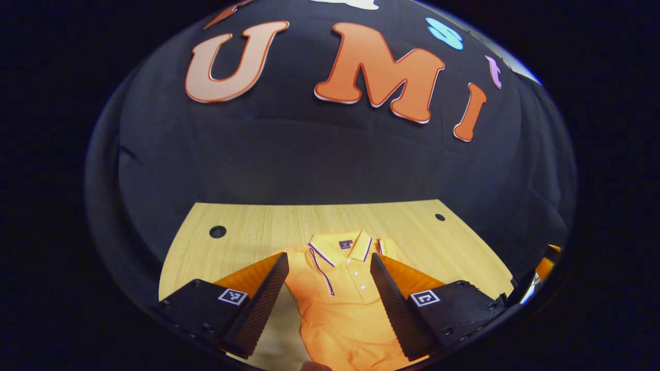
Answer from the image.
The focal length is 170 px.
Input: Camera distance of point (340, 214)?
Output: 58 cm.
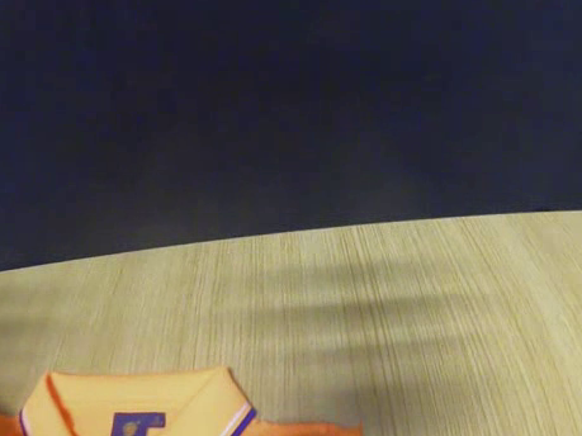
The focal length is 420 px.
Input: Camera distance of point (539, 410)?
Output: 20 cm.
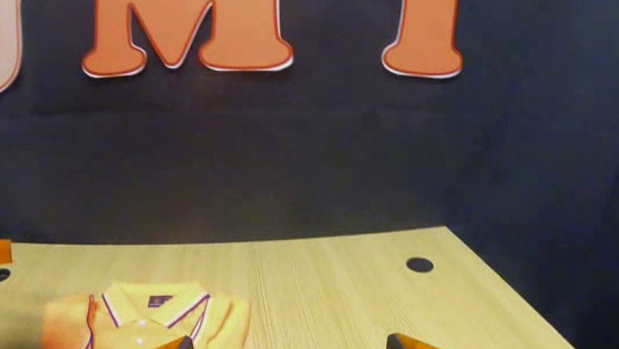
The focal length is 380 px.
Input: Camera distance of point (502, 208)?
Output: 76 cm.
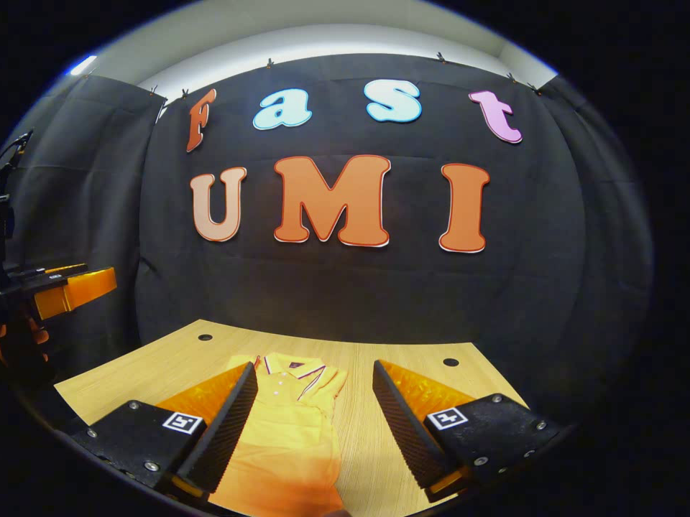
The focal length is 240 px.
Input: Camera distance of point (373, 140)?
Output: 62 cm.
